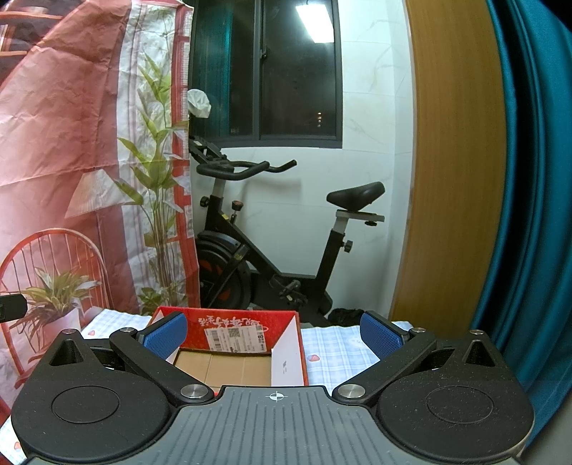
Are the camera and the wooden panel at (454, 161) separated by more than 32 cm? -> Yep
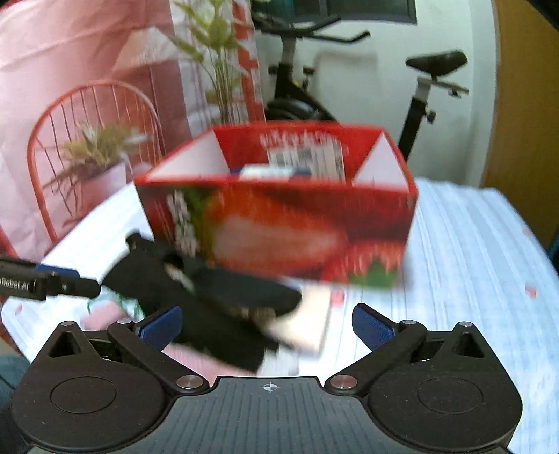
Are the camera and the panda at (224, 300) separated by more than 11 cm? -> Yep
